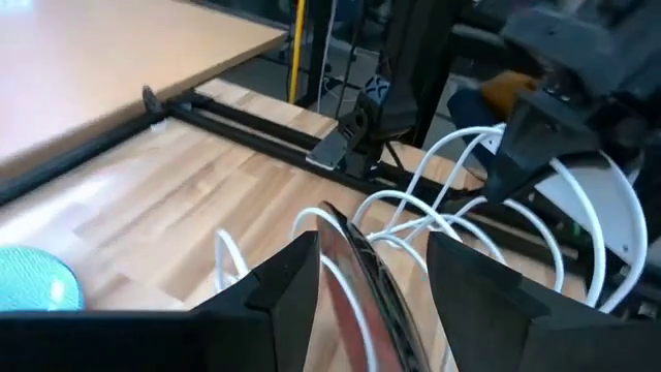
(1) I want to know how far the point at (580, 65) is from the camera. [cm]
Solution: approx. 15.6 cm
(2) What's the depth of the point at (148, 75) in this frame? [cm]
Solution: approx. 73.2 cm
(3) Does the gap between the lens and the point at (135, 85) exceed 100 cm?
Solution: nope
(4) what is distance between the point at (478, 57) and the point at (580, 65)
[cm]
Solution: approx. 61.3 cm
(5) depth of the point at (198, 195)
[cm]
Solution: approx. 47.7 cm
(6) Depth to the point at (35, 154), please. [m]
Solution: approx. 0.507 m
